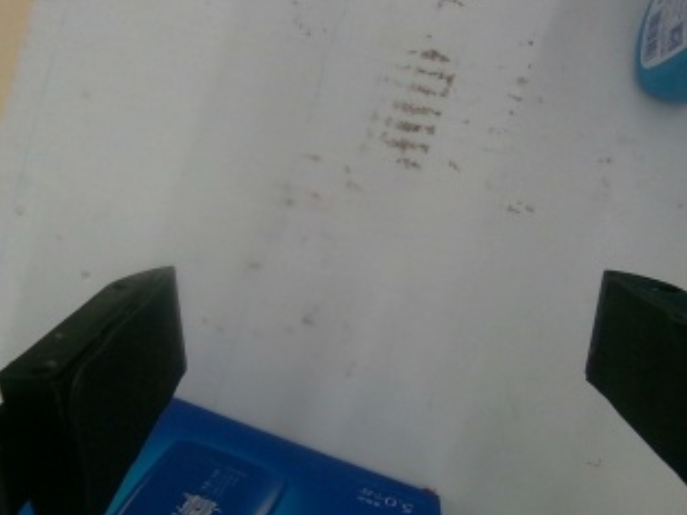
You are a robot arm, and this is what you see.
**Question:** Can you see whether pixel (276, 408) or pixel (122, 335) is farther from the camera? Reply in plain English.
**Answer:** Ranking pixel (276, 408) and pixel (122, 335) by depth, the farther comes out as pixel (276, 408).

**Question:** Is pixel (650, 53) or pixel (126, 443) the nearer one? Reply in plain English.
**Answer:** In the depth comparison of pixel (650, 53) and pixel (126, 443), the closer one is pixel (126, 443).

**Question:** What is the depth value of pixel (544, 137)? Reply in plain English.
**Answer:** The z-distance from the camera to pixel (544, 137) is 29 centimeters.

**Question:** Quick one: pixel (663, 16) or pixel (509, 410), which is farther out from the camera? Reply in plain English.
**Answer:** In this photo, of pixel (509, 410) and pixel (663, 16), the more distant one is pixel (509, 410).

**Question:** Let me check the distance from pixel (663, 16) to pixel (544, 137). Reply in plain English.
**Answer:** In the real scene, pixel (663, 16) and pixel (544, 137) are separated by 8 centimeters, point to point.

